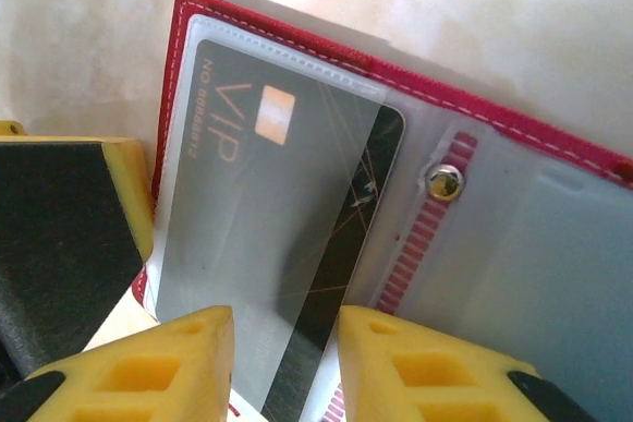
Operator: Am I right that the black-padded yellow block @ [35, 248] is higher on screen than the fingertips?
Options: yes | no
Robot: yes
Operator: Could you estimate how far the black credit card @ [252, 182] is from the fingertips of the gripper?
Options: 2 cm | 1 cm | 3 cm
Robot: 3 cm
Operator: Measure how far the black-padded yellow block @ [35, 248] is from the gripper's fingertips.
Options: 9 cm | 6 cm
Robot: 6 cm
